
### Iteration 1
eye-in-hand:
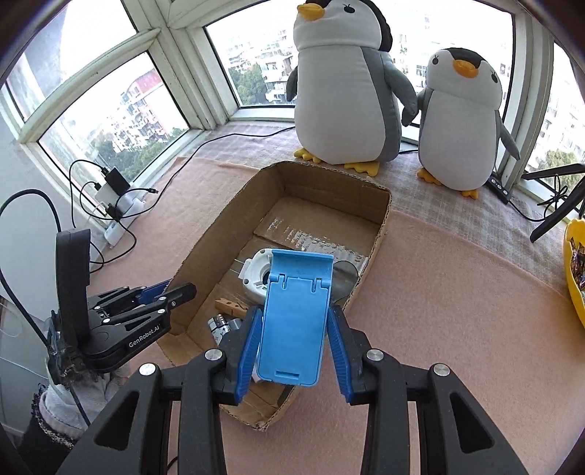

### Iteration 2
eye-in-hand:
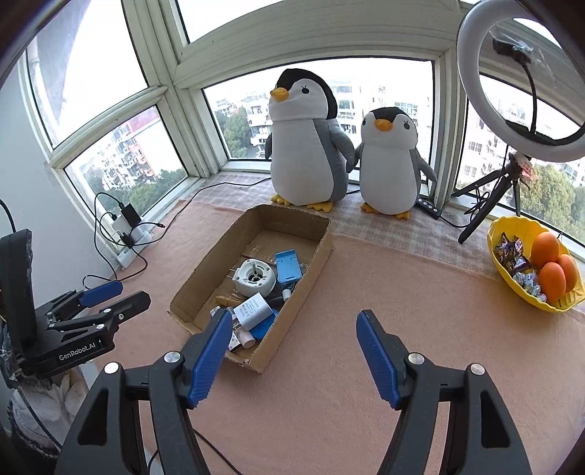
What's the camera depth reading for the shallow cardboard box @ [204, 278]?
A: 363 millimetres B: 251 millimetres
A
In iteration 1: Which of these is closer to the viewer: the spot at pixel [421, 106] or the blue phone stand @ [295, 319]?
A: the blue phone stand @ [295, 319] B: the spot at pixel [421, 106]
A
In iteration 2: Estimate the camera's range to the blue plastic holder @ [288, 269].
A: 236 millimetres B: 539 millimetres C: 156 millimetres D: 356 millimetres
D
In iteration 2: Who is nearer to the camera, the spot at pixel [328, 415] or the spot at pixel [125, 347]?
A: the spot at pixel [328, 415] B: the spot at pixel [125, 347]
A
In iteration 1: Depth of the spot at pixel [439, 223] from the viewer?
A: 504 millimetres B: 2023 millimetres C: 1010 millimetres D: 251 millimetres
D
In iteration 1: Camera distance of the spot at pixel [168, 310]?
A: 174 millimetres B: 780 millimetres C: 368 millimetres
A
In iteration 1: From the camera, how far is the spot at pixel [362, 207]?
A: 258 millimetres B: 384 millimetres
A
